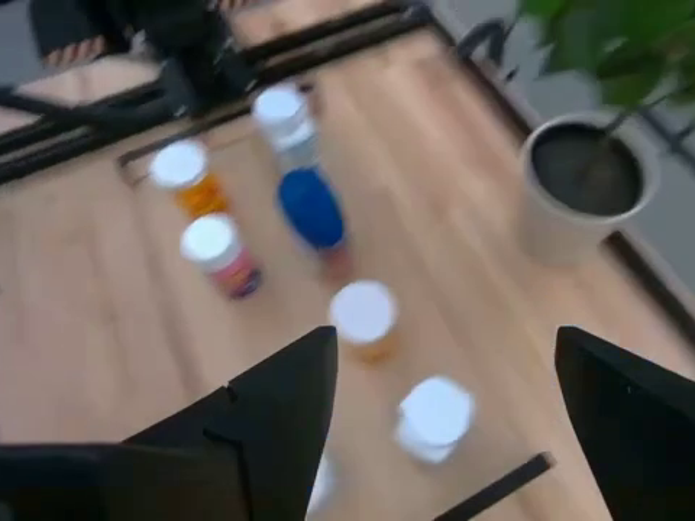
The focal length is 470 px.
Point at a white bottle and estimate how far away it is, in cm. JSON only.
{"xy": [281, 113], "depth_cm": 38.9}
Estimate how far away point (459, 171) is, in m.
0.649
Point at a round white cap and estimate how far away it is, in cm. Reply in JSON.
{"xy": [437, 405], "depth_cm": 28.4}
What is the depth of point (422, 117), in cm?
69.4
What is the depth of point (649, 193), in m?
0.467
